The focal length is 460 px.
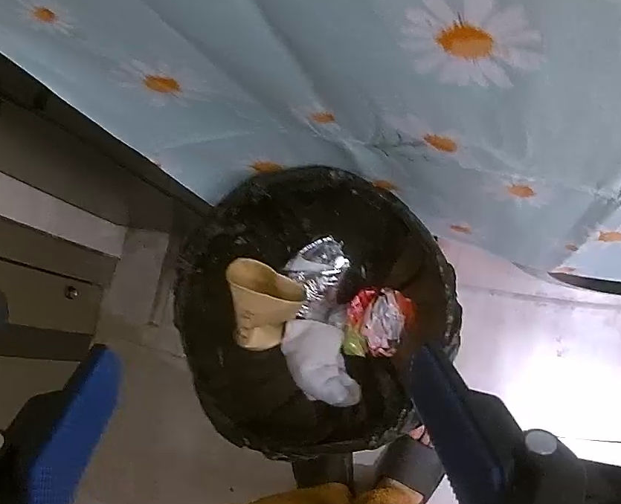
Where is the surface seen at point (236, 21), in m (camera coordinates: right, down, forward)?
(-0.031, -0.102, 0.183)

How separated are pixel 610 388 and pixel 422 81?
838 mm

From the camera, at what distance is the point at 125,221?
1.040 metres

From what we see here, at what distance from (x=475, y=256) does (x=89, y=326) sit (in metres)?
0.886

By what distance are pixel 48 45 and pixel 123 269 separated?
907 millimetres

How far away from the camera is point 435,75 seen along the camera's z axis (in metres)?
0.191

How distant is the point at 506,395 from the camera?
79.2 cm

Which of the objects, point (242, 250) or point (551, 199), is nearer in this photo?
point (551, 199)

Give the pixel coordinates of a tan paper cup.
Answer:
(259, 307)

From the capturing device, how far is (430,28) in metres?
0.160

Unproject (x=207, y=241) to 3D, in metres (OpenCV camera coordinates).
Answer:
(-0.094, -0.010, 0.410)

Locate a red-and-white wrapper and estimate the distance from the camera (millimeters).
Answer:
(378,318), 432 millimeters

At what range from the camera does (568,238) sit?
344mm

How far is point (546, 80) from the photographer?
16.7 cm

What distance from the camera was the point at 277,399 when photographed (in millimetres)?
427

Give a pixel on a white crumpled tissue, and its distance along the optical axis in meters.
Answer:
(319,366), 0.425 meters

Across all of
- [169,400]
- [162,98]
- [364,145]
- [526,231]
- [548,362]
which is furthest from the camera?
[169,400]

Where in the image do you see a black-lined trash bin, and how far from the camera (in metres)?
(207, 359), 0.405 metres

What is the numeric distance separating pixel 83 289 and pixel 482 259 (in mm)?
868

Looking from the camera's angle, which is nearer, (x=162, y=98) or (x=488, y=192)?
(x=162, y=98)

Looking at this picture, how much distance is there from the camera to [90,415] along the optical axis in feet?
0.285
